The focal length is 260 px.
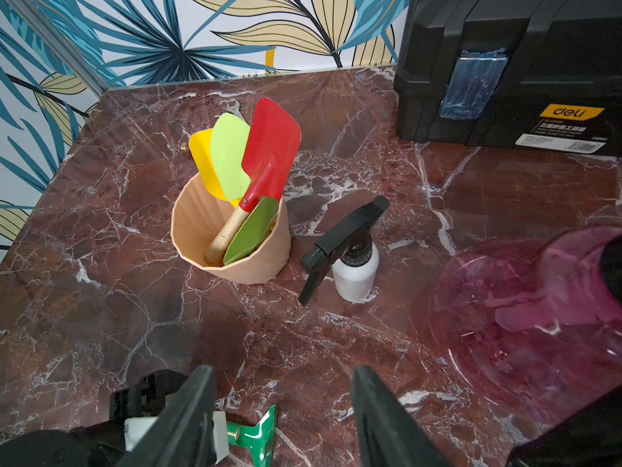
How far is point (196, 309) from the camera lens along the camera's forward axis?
1.234 feet

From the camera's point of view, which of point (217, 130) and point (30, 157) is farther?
point (30, 157)

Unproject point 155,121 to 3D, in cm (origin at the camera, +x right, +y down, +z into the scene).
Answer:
(-35.9, -24.1, 56.4)

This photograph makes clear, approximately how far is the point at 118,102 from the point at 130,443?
2.351 ft

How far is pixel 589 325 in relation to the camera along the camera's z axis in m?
0.165

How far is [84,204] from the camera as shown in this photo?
49.5 cm

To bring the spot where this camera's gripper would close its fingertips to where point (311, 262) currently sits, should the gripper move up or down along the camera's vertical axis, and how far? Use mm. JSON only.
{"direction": "up", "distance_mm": 31}

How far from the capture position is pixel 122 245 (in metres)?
0.441

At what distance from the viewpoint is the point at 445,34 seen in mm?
288

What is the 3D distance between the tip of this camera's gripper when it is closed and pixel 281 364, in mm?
264

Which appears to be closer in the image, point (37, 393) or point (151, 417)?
point (151, 417)

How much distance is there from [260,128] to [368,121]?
265 millimetres

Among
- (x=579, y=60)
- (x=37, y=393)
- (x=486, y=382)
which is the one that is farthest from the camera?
(x=37, y=393)

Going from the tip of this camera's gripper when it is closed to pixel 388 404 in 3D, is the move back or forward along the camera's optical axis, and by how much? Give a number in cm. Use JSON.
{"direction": "back", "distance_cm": 1.9}

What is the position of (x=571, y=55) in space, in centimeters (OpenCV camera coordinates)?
(25.3, -16.3, 28.6)

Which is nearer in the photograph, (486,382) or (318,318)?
(486,382)

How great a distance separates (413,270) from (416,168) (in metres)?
0.151

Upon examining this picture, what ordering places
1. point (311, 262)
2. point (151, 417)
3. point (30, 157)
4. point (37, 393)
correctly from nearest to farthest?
point (311, 262) → point (151, 417) → point (37, 393) → point (30, 157)

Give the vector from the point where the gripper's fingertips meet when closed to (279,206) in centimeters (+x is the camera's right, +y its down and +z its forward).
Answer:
(-2.7, -7.8, 19.7)

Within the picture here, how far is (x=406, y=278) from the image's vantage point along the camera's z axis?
35.8 cm

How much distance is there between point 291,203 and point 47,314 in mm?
460

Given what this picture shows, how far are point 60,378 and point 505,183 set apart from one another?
2.304 feet

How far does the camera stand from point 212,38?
537 millimetres

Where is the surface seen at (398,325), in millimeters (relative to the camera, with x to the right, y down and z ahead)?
(105, 105, 337)

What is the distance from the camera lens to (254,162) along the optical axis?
29.7cm

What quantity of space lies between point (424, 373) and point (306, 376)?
0.134m

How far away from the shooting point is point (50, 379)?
1.187ft
